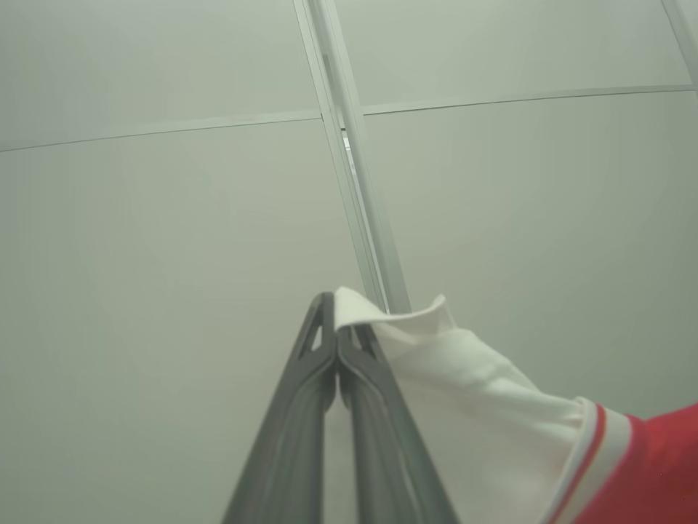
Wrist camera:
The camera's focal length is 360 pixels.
**Question:** what's the real distance the spot at (x=126, y=150) to the vertical metal post near (x=357, y=182)
(Unit: cm)
**Answer:** ~36.2 cm

**Question:** Quick one: depth of the vertical metal post near (x=357, y=182)? (Unit: cm)
**Answer:** ~62.5 cm

**Question:** How far does the camera sit from the spot at (x=541, y=76)? (Unit: cm)
**Answer:** ~72.4 cm

**Question:** Which of the spot at (x=415, y=143) or the spot at (x=28, y=463) is the shorter distance from the camera?
**Answer:** the spot at (x=28, y=463)

**Question:** If I drew a straight line from the spot at (x=541, y=76) to the spot at (x=415, y=143), how long would it be? (Unit: cm)
**Answer:** ~32.9 cm

**Question:** Checking: how far is the spot at (x=316, y=30) from my camera right now? (Unit: cm)
**Answer:** ~64.6 cm

